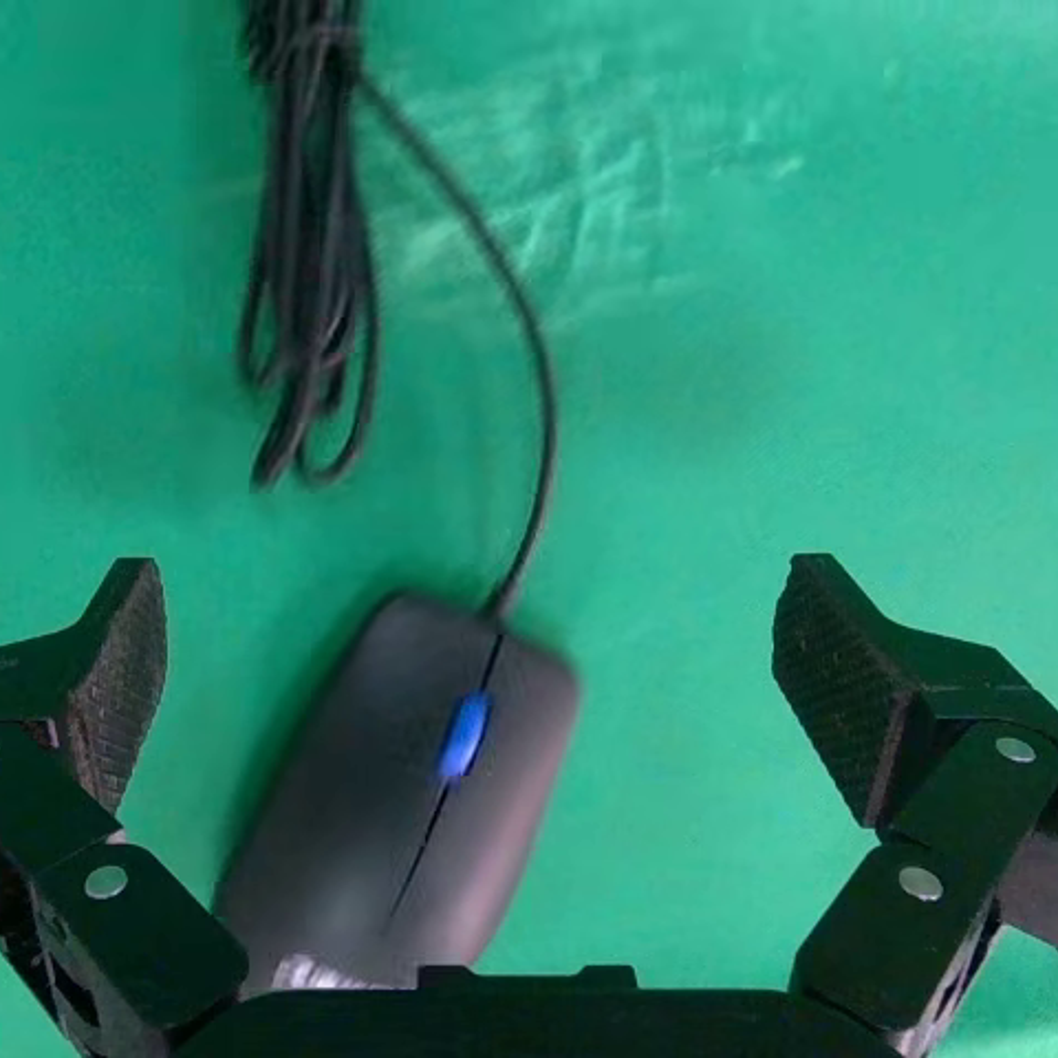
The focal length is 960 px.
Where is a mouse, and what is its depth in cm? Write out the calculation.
Pixel: (408, 796)
Opposite edges: (283, 761), (516, 882)
Span in pixels = √((516 - 283)² + (882 - 761)²) = 263 px
True span ≈ 5.7 cm
Distance = focal length × true span / span in pixels = 960 × 5.7 / 263 = 20.8 cm
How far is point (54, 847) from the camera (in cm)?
8.5
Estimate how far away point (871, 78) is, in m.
0.197
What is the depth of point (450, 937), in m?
0.202
